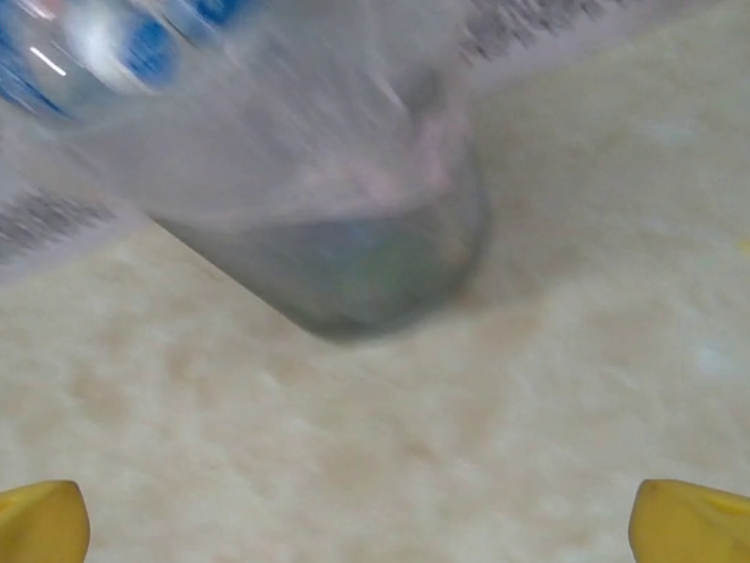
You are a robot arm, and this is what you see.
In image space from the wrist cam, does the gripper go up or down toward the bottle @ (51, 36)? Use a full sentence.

Seen from the hand camera, aiming at the bottle @ (51, 36) calls for a shift up.

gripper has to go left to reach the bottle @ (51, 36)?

Yes

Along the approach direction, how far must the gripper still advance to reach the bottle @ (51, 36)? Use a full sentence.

Along the gripper's pointing direction, the bottle @ (51, 36) lies ahead of the fingertips by 0.175 m.

